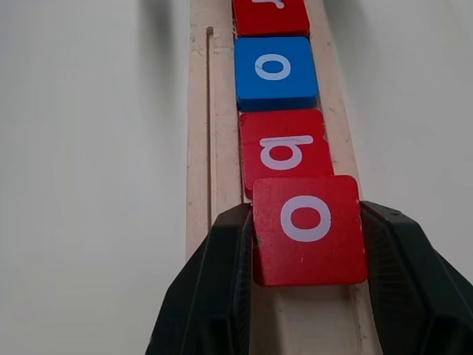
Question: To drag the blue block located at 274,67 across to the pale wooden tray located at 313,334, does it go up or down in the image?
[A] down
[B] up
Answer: A

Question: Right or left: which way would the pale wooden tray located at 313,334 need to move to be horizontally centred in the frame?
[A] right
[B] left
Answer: B

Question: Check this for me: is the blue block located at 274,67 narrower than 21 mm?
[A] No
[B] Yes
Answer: A

